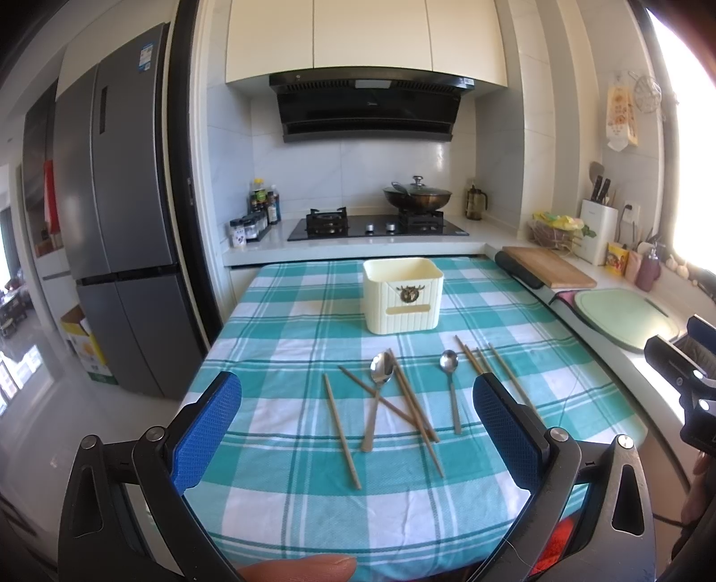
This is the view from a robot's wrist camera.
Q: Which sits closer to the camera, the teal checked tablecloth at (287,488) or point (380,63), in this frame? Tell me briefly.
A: Looks like the teal checked tablecloth at (287,488).
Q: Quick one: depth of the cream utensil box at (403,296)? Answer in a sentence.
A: I'd say 54.4 centimeters.
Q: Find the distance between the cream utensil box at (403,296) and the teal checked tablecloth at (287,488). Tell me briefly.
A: Around 40.2 centimeters.
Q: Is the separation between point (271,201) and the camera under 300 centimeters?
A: Yes
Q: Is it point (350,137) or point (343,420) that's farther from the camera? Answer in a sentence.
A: Point (350,137) sits farther back.
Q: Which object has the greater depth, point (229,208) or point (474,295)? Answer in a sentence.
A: That would be point (229,208).
